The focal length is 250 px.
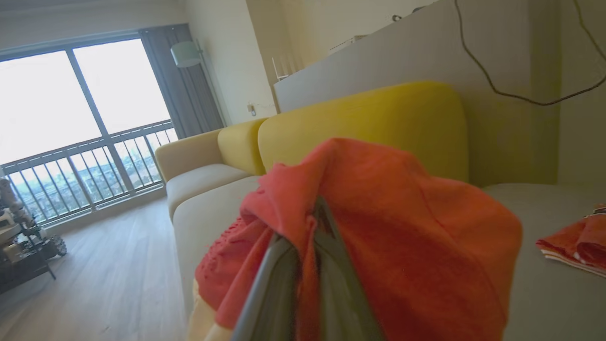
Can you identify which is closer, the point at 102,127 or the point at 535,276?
the point at 535,276

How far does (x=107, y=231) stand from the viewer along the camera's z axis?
2326mm

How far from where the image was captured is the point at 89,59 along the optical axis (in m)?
2.693

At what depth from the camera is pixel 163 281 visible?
4.255ft

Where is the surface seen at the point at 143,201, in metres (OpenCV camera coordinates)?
(-1.904, 0.374, 2.912)

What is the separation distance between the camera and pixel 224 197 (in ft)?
3.837

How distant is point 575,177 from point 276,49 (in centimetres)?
169.2

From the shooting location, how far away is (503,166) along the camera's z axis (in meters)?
0.707

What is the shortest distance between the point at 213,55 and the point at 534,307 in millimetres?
2997

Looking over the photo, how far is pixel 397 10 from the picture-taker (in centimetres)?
102.6

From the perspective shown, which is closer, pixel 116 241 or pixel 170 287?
pixel 170 287

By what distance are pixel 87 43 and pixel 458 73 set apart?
369.6cm

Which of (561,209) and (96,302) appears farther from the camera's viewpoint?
(96,302)

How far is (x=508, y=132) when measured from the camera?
66.9 cm

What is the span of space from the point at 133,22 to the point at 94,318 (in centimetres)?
310.4

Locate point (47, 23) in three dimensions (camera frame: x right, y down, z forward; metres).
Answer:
(-2.740, -1.572, 2.417)

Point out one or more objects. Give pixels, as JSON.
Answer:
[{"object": "red garment", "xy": [410, 240]}]

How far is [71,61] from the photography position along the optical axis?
2.610m
